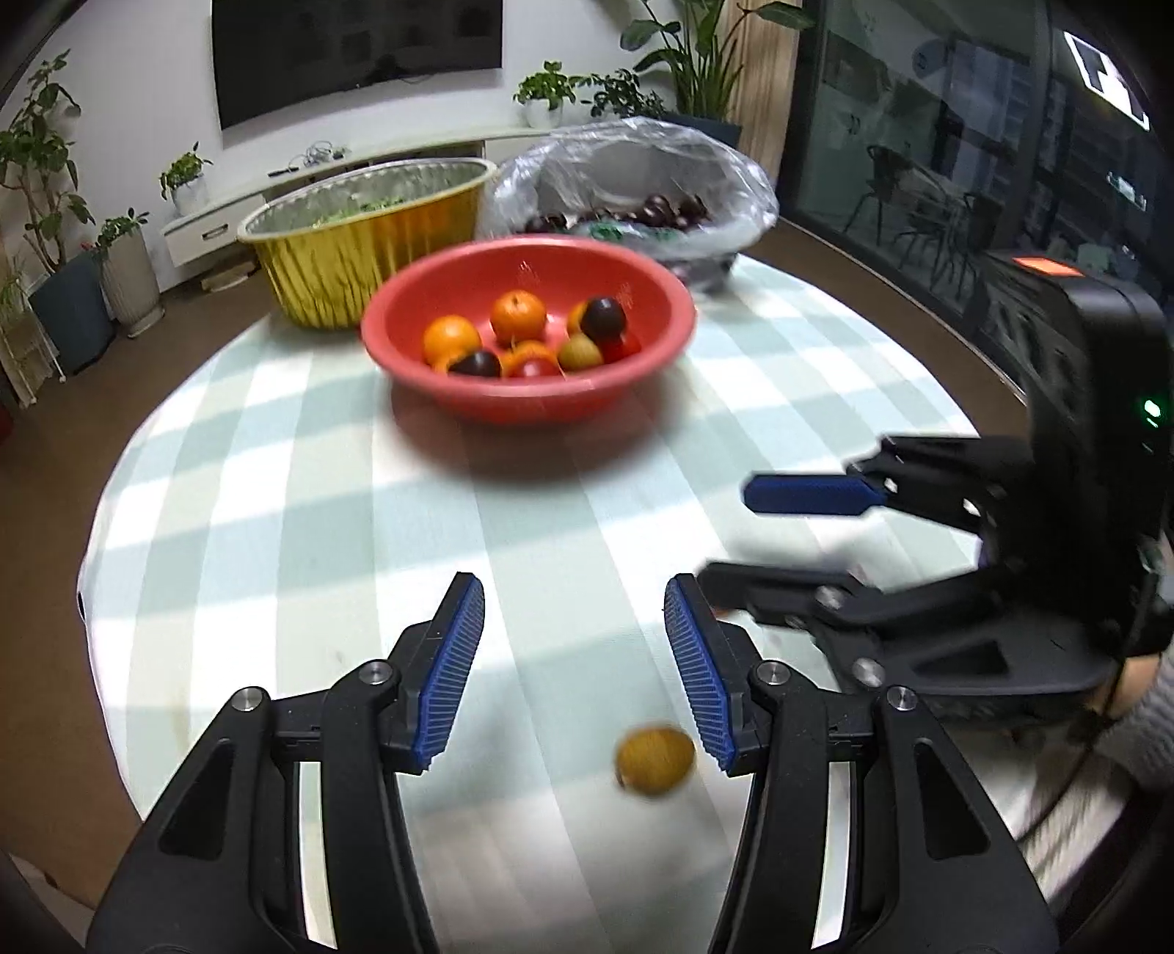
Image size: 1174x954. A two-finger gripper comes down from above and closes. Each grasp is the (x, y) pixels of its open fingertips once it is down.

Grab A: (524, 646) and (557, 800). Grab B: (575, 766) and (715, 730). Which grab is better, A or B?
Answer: B

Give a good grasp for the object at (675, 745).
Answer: [[628, 707], [672, 818]]

